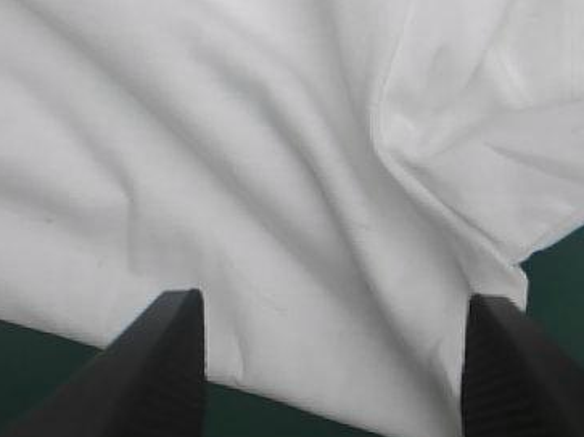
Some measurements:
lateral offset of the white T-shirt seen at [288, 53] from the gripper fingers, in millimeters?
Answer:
14 mm to the left
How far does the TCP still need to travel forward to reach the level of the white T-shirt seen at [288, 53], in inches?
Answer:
Approx. 6.4 in
